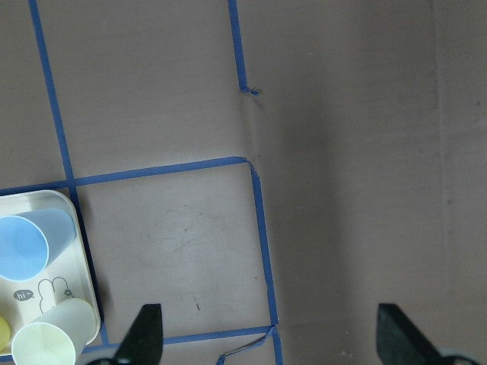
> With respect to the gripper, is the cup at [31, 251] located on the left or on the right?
Left.
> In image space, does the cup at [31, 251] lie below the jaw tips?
No.
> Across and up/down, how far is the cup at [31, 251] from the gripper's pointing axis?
Left by 288 mm; down by 61 mm.
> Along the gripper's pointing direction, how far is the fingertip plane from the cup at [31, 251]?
282 mm.
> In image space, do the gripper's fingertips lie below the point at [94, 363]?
No.
